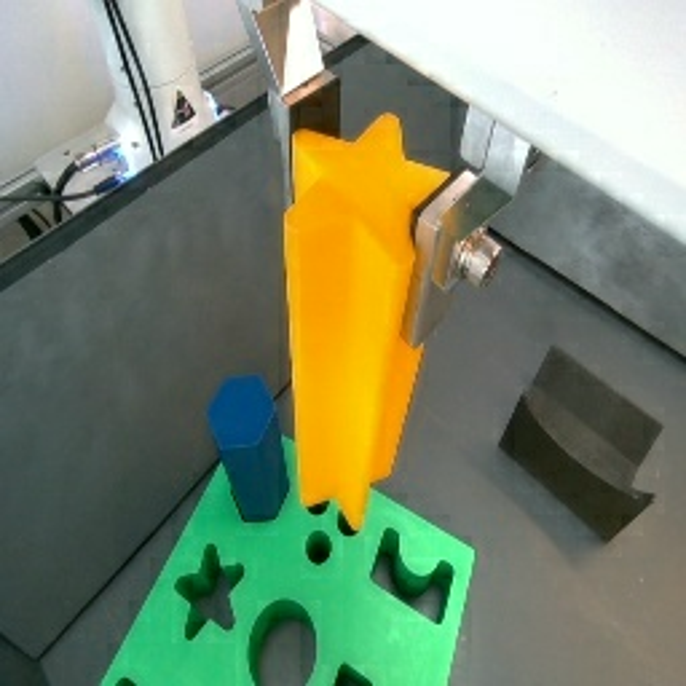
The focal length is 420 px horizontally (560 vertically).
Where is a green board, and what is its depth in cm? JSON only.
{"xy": [360, 593], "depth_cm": 33.8}
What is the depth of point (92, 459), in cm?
37.8
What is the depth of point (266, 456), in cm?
30.8
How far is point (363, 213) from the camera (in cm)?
12.6
